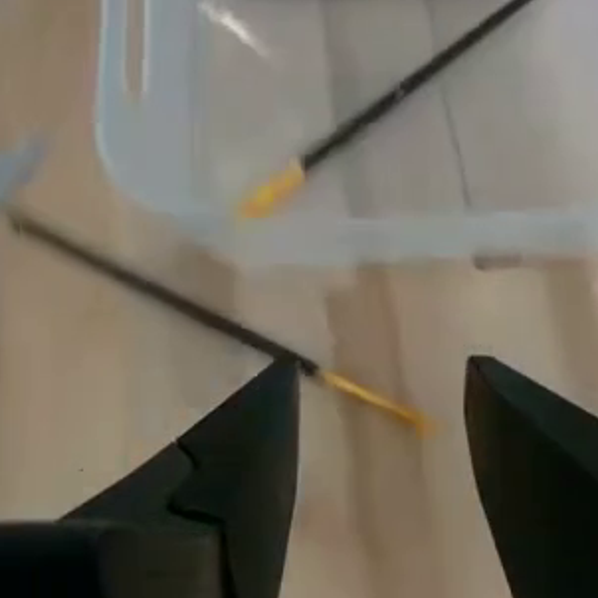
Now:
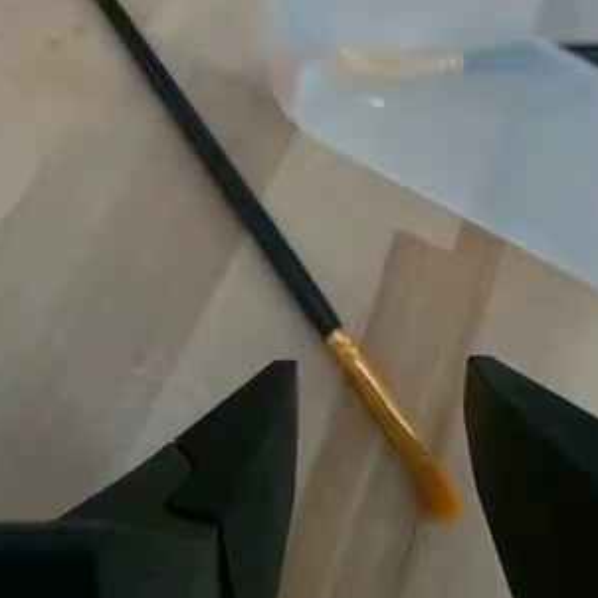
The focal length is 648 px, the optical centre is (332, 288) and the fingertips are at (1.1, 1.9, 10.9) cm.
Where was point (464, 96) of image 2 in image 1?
[317, 190]
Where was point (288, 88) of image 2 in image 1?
[210, 243]
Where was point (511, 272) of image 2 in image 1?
[398, 278]
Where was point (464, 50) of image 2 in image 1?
[297, 155]
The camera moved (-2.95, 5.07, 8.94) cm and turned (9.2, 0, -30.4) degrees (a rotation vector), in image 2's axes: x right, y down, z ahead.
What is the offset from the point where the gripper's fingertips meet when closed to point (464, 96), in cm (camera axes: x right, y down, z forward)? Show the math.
Match in image 1: (317, 190)
Lens distortion: small
With the camera's turn undone = (317, 190) rotated by (-9.2, 0, 30.4) degrees = (341, 296)
Shift in y = 296 - 96 = 200 px
Pixels from centre = 296 - 288 = 8 px
Depth = (focal length · move down - pixels from centre · move ahead) / shift = (648 · 5.07 - 8 · 8.94) / 200 = (3285.36 - 71.52) / 200 = 3213.84 / 200 = 16.1 cm
Right of the camera = (x - centre x) · depth / focal length = (464 - 332) · 16.1 / 648 = 3.3 cm
Down from the camera = (y - centre y) · depth / focal length = (96 - 288) · 16.1 / 648 = -4.8 cm
Offset = (right, down, depth) - fingertips = (3.3, -4.8, 16.1) - (1.1, 1.9, 10.9) = (2.2, -6.7, 5.2) cm
Between the fingers? no
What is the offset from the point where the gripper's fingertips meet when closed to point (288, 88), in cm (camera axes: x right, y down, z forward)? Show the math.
Match in image 1: (210, 243)
Lens distortion: small
With the camera's turn undone = (210, 243) rotated by (-9.2, 0, 30.4) degrees = (223, 287)
Shift in y = 287 - 88 = 199 px
Pixels from centre = 287 - 288 = -1 px
Depth = (focal length · move down - pixels from centre · move ahead) / shift = (648 · 5.07 - (-1) · 8.94) / 199 = (3285.36 - (-8.94)) / 199 = 3294.3 / 199 = 16.6 cm
Right of the camera = (x - centre x) · depth / focal length = (288 - 332) · 16.6 / 648 = -1.1 cm
Down from the camera = (y - centre y) · depth / focal length = (88 - 288) · 16.6 / 648 = -5.1 cm
Offset = (right, down, depth) - fingertips = (-1.1, -5.1, 16.6) - (1.1, 1.9, 10.9) = (-2.2, -7.0, 5.7) cm
Between the fingers? no
